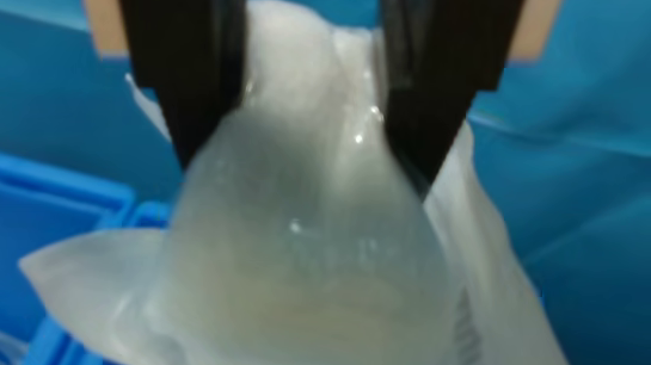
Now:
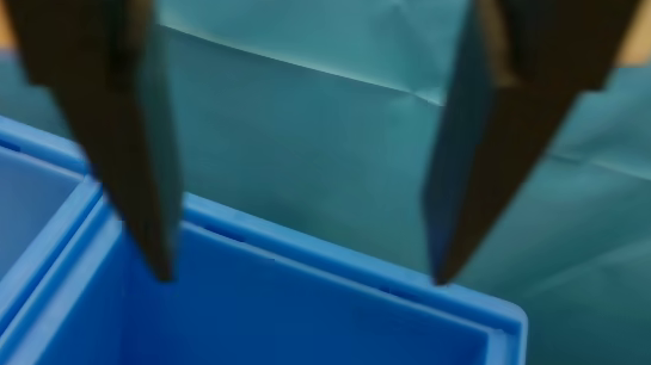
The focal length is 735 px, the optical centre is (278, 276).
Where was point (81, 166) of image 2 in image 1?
[102, 199]
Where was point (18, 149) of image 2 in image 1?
[37, 188]
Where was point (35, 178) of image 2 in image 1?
[53, 214]
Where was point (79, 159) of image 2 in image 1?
[96, 192]
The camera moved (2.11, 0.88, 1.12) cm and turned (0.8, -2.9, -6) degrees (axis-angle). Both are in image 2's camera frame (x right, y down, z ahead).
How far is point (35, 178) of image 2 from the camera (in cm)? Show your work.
Same point in image 1: (53, 214)
Lens distortion: small
Corrected for the turn = (53, 214) rotated by (-0.8, 2.9, 6) degrees = (100, 204)
Disparity in x = 100 − 35 = 65 px
Pixels from centre = 100 − 278 = -178 px
Depth = (focal length × move right − pixels from centre × move ahead) / disparity = (735 × 2.11 − (-178) × 1.12) / 65 = (1550.85 − (-199.36)) / 65 = 1750.21 / 65 = 26.9 cm
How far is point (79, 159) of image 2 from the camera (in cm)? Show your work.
Same point in image 1: (96, 192)
Lens distortion: small
Corrected for the turn = (96, 192) rotated by (-0.8, 2.9, 6) degrees = (144, 187)
Disparity in x = 144 − 79 = 65 px
Pixels from centre = 144 − 278 = -134 px
Depth = (focal length × move right − pixels from centre × move ahead) / disparity = (735 × 2.11 − (-134) × 1.12) / 65 = (1550.85 − (-150.08)) / 65 = 1700.93 / 65 = 26.2 cm
